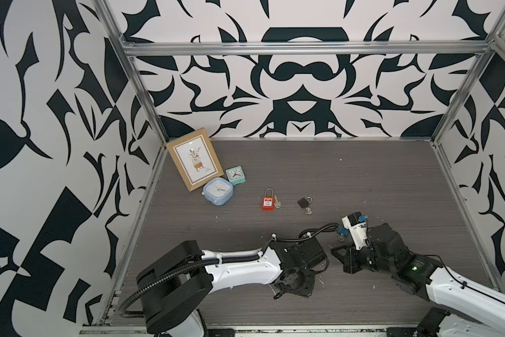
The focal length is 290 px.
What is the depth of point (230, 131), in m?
1.248
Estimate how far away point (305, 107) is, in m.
1.170
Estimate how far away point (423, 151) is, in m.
1.260
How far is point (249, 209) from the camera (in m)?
1.031
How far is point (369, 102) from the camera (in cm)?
115.7
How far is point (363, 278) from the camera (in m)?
0.873
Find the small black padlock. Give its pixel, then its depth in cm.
(304, 202), 103.4 cm
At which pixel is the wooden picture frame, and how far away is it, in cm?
(197, 161), 105.0 cm
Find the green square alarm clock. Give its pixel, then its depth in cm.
(236, 175), 109.1 cm
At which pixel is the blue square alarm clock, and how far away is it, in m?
(218, 191), 1.025 m
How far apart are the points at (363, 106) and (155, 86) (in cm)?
81.2
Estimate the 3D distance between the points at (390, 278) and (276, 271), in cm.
46.5
